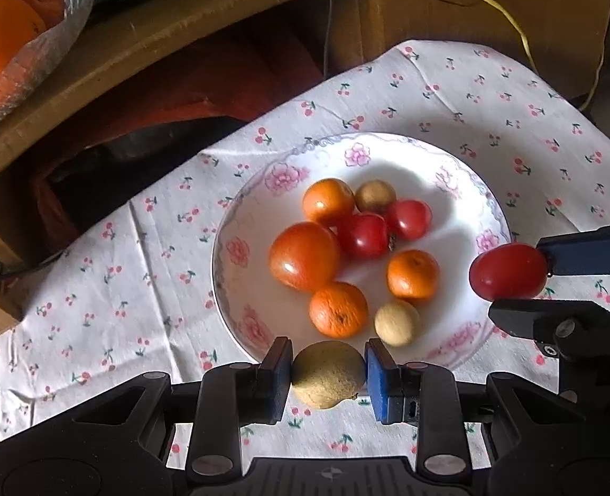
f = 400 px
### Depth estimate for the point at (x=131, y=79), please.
It's 36.1 centimetres away.

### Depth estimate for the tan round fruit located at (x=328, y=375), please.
It's 14.2 centimetres away.

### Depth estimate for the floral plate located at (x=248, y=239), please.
It's 26.4 centimetres away.

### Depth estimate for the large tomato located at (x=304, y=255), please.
It's 22.4 centimetres away.

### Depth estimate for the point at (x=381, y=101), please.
It's 32.8 centimetres away.

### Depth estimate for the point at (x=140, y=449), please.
It's 6.2 centimetres away.

